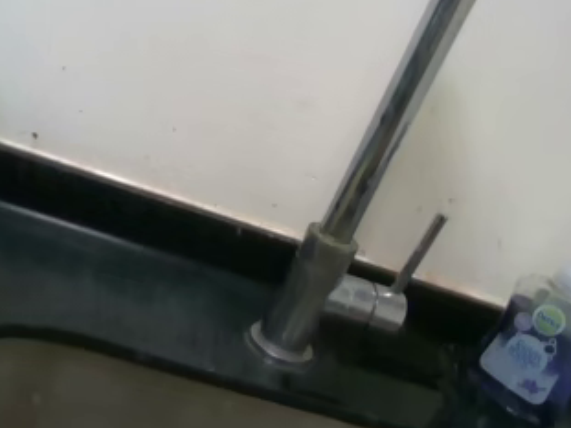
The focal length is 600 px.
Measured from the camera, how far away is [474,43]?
1.540 ft

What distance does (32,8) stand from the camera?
0.413 metres

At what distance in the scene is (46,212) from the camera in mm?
455

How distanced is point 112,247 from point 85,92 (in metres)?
0.120

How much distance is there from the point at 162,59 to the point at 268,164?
0.114m

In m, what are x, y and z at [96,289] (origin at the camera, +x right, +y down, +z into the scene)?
(-0.132, 0.052, 0.403)

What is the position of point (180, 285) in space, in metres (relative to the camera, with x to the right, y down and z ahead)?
(-0.080, 0.055, 0.449)

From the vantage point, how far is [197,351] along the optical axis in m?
0.387

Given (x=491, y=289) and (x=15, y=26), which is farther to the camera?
(x=491, y=289)

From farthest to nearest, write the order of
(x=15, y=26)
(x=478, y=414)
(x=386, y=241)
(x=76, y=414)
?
(x=386, y=241) → (x=478, y=414) → (x=15, y=26) → (x=76, y=414)

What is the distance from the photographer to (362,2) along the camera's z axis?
0.447 metres

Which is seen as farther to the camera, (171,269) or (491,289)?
(491,289)

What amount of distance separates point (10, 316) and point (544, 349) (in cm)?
37.9

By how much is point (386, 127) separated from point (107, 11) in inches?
8.33

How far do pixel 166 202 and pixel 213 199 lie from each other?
40 mm

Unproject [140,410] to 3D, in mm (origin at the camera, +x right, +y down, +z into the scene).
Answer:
(-94, 127, 372)

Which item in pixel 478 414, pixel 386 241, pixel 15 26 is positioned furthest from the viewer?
pixel 386 241

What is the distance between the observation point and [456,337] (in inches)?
21.45

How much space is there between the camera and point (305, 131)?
18.75 inches

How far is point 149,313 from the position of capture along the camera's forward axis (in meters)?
0.402

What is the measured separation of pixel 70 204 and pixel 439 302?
319mm

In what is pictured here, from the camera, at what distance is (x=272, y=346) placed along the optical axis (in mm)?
421

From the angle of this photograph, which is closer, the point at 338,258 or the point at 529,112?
the point at 338,258
